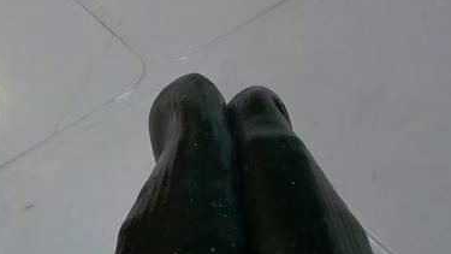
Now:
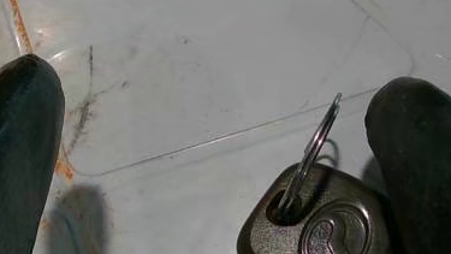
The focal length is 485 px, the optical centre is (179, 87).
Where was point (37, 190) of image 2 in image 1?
on the gripper
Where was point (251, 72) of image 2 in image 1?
[17, 108]
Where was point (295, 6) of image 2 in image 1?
[58, 38]
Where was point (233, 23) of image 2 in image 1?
[6, 66]
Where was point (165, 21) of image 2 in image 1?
out of view
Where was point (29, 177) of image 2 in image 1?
on the gripper
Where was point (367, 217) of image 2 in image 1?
moved
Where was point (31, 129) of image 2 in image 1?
on the gripper
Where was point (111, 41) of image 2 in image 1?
out of view
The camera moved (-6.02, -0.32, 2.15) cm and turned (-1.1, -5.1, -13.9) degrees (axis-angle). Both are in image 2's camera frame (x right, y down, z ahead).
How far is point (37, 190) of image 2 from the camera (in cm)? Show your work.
In image 1: it moves with the camera, so can't triangulate
Depth ≈ 8.7 cm
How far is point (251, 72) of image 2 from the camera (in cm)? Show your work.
In image 1: (17, 108)
Lens distortion: small
Corrected for the turn = (17, 108) rotated by (1.1, 5.1, 13.9) degrees = (64, 65)
Disparity in x = 64 − 251 = -187 px
Pixels from centre = 64 − 179 = -115 px
Depth = (focal length × move right − pixels from centre × move ahead) ÷ disparity = (485 × (-6.02) − (-115) × 2.15) ÷ (-187) = (-2919.7 − (-247.25)) ÷ (-187) = -2672.45 ÷ (-187) = 14.3 cm
